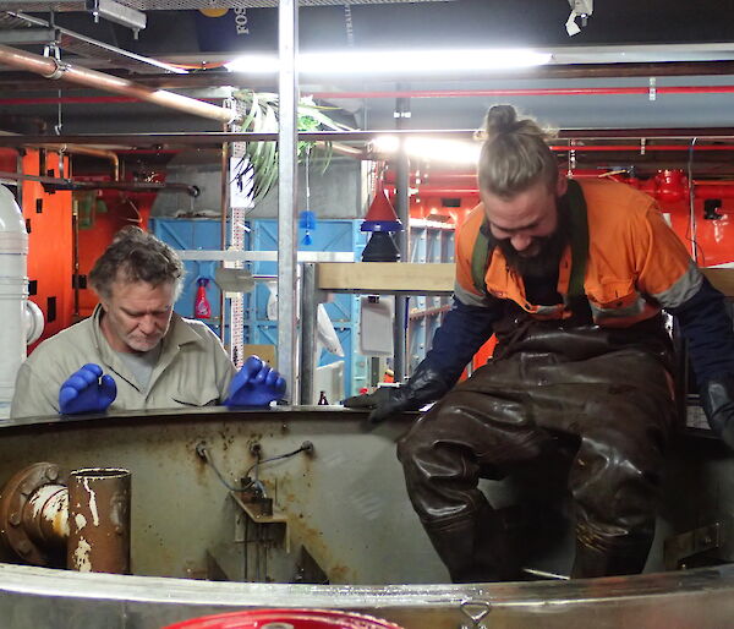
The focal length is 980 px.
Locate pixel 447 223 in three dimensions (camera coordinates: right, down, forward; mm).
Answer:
(840, -955, 10266)

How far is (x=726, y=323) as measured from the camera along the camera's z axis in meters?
2.16

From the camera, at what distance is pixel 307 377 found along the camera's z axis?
3404 mm

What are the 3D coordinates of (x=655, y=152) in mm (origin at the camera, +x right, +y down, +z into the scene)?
(2237, -1259, 7605)

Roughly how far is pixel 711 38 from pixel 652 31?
0.79 feet

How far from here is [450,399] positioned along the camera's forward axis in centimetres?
240

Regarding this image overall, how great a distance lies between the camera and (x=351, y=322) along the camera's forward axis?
9.61 metres

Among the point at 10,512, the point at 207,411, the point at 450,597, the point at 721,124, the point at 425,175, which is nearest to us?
the point at 450,597

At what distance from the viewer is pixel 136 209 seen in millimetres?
10711

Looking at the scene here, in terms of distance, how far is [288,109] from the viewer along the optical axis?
2652 mm

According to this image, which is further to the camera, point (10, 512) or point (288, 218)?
point (288, 218)

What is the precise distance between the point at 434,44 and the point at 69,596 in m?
3.31

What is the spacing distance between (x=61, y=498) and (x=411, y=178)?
8.02 metres

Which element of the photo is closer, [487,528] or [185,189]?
[487,528]

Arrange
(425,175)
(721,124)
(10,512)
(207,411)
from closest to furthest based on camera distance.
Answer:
(10,512) → (207,411) → (721,124) → (425,175)

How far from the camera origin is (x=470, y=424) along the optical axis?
2.32 meters

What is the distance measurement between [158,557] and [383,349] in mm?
1169

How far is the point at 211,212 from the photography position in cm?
995

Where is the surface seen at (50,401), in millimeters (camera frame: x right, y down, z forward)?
(-951, 263, 2945)

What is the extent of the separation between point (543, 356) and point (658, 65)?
2.04 metres

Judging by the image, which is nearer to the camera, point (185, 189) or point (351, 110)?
point (351, 110)

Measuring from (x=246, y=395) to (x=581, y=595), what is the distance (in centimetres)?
167

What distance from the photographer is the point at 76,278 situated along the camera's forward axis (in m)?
9.90
